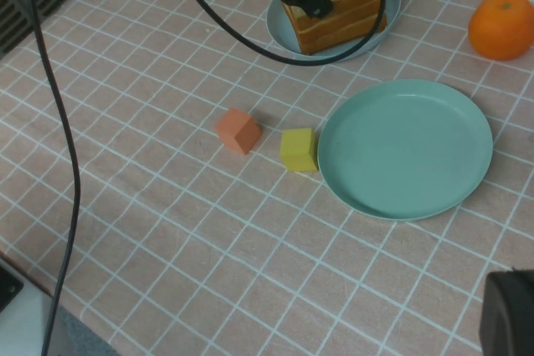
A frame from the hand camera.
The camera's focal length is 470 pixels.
> What's the grasp width for the orange-red cube @ (236, 127)?
A. 3 centimeters B. 5 centimeters
B
> How far does the camera sit from the orange-red cube @ (236, 127)?
A. 54 centimeters B. 32 centimeters
A
